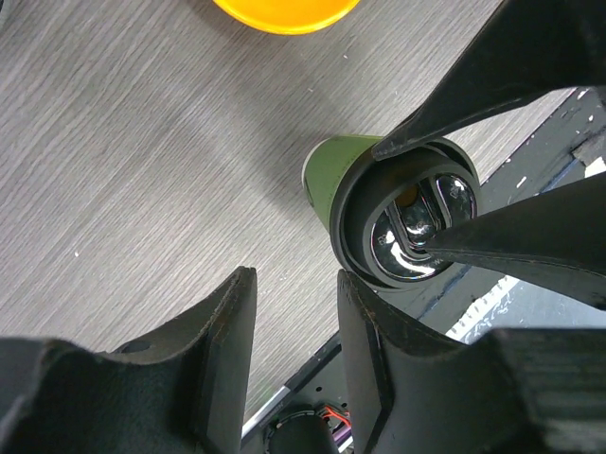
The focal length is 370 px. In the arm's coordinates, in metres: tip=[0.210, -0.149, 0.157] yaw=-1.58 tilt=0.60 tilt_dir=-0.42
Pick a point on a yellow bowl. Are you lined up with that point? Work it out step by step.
Yellow bowl: at (275, 16)
Spot straight below the gripper: (246, 193)
Offset right in the picture ≈ 0.014 m
Offset up in the picture ≈ 0.111 m
Picture right, in the arm's axes = (cos(yaw), sin(yaw)) = (cos(-1.58), sin(-1.58)) = (-0.009, -1.000)
Picture up, in the arm's axes = (-sin(yaw), cos(yaw)) = (1.000, -0.009)
Move = offset right * picture right + offset up * picture up = 0.014 * (-0.009, -1.000) + 0.111 * (1.000, -0.009) = (0.111, -0.015) m
New position = tip + move = (0.210, -0.149) + (0.111, -0.015) = (0.321, -0.164) m
Distance to move = sqrt(0.111^2 + (-0.015)^2) = 0.112 m
Lined up (within 0.02 m)? 0.112 >= 0.02, so no
